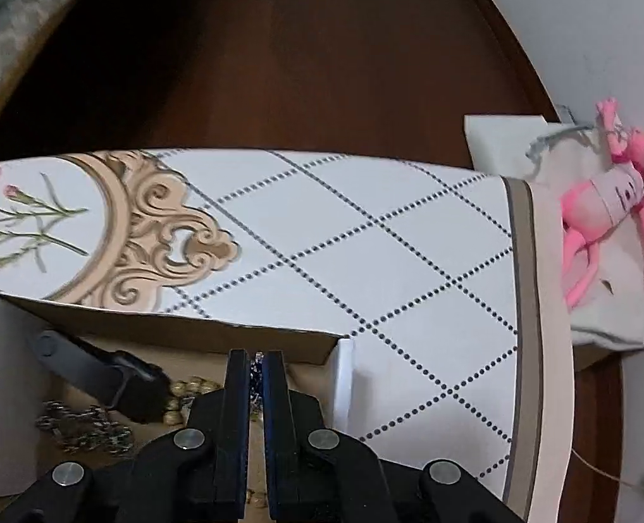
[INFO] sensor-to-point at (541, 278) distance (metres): 0.24
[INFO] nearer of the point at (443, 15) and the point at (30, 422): point at (30, 422)
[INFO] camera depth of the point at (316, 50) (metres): 0.94
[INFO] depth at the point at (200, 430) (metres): 0.08
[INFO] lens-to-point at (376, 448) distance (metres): 0.20
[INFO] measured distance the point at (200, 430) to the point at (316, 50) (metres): 1.05
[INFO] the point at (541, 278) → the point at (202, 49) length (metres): 1.03
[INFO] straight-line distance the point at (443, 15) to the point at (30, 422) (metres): 1.40
